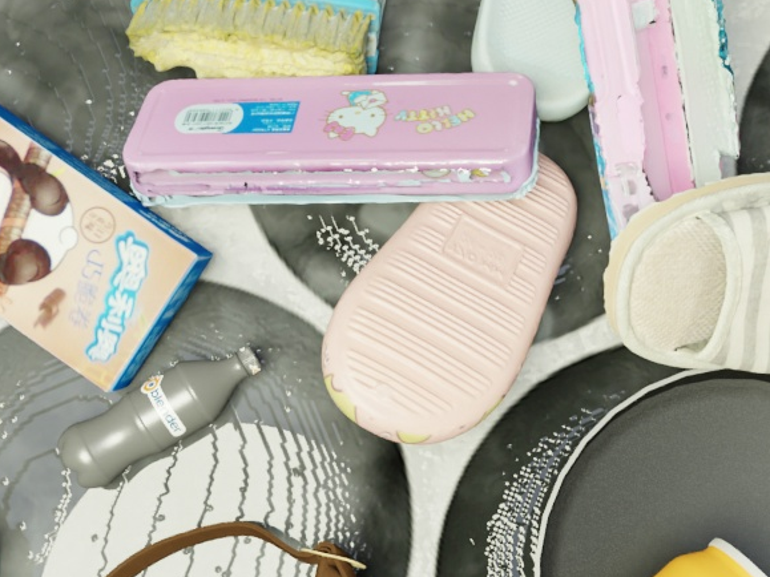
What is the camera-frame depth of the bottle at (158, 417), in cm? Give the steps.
Edges: (65, 467), (256, 353)
Real size across the line of sight ≈ 11.6 cm
Apparent size = √((256 - 65)² + (467 - 353)²) = 222 px
Focal length ≈ 1220 px
Depth = focal length · real size / apparent size = 1220 · 11.6 / 222 = 63.7 cm
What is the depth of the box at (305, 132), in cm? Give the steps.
Edges: (124, 145), (539, 137)
Real size across the line of sight ≈ 21.6 cm
Apparent size = √((539 - 124)² + (145 - 137)²) = 415 px
Depth = focal length · real size / apparent size = 1220 · 21.6 / 415 = 63.5 cm
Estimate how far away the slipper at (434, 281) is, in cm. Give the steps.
Edges: (562, 169), (358, 425)
Real size across the line of sight ≈ 17.1 cm
Apparent size = √((562 - 358)² + (425 - 169)²) = 327 px
Depth = focal length · real size / apparent size = 1220 · 17.1 / 327 = 63.8 cm
